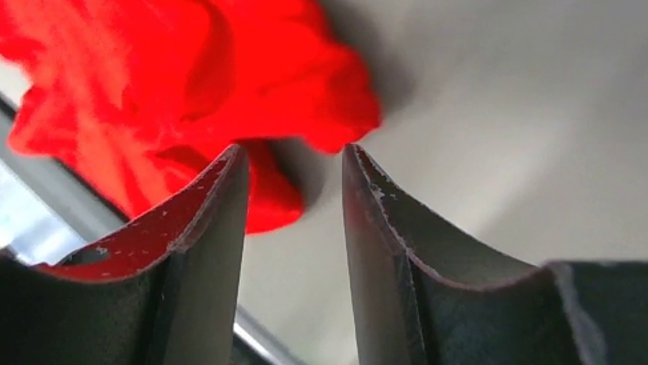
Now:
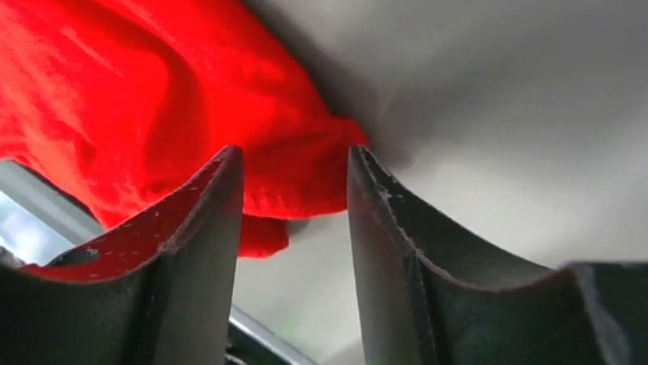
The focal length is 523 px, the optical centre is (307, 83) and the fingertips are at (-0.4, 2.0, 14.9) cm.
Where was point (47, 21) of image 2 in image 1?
out of view
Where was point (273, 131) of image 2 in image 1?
[290, 66]
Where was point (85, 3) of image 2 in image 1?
out of view
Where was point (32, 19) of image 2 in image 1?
out of view
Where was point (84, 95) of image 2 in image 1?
[136, 47]
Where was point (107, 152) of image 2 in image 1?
[148, 97]
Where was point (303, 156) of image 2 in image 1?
[315, 83]
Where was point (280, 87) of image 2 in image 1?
[297, 23]
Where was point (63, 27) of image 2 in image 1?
out of view
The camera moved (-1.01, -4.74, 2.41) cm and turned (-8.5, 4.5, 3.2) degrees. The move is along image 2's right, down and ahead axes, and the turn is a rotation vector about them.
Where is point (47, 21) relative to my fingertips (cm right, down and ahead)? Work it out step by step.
Match in image 1: out of view, so can't triangulate
Depth by eye ≈ 16.7 cm
Right of the camera = (x - centre x) × depth / focal length = (47 - 307) × 16.7 / 523 = -8.3 cm
Down from the camera = (y - centre y) × depth / focal length = (21 - 83) × 16.7 / 523 = -2.0 cm
From the fingertips = (right, down, depth) - fingertips = (-8.3, -2.0, 16.7) - (-0.4, 2.0, 14.9) = (-7.9, -4.0, 1.8) cm
Would the fingertips close on that exact spot? no
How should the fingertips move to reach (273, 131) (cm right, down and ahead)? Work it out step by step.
Match in image 1: (290, 66)
Lens distortion: small
Corrected for the turn = (290, 66) rotated by (8.5, -4.5, -3.2) degrees = (245, -11)
Parallax in y = -11 - 131 = -142 px
Pixels from centre = -11 - 83 = -94 px
Depth = (focal length × move down - pixels from centre × move ahead) / parallax = (523 × (-4.74) - (-94) × 2.41) / (-142) = (-2479.02 - (-226.54)) / (-142) = -2252.48 / (-142) = 15.9 cm
Right of the camera = (x - centre x) × depth / focal length = (273 - 307) × 15.9 / 523 = -1.0 cm
Down from the camera = (y - centre y) × depth / focal length = (131 - 83) × 15.9 / 523 = 1.5 cm
From the fingertips = (right, down, depth) - fingertips = (-1.0, 1.5, 15.9) - (-0.4, 2.0, 14.9) = (-0.6, -0.5, 1.0) cm
Would the fingertips close on that exact spot? maybe
